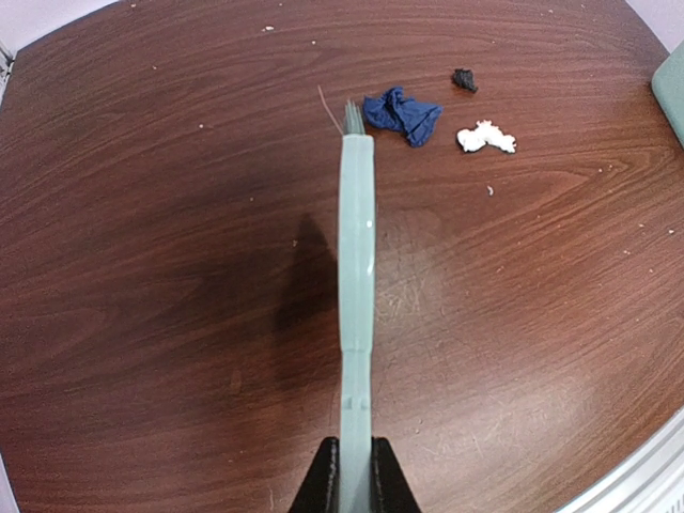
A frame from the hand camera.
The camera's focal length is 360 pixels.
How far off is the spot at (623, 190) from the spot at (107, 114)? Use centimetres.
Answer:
54.2
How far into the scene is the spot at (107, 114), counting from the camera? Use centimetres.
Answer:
27.9
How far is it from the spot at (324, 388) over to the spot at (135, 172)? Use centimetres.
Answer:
23.7
